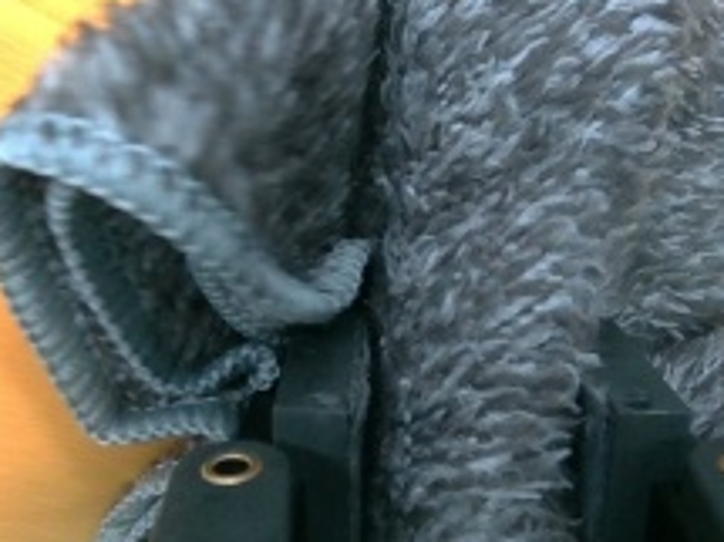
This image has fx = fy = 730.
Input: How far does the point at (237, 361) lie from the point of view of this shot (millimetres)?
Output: 93
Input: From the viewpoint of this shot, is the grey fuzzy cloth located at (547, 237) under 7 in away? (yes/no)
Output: Yes.
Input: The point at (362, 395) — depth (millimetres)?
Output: 80
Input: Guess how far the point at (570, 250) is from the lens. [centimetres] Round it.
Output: 8
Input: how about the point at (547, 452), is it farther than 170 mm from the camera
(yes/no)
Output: No.
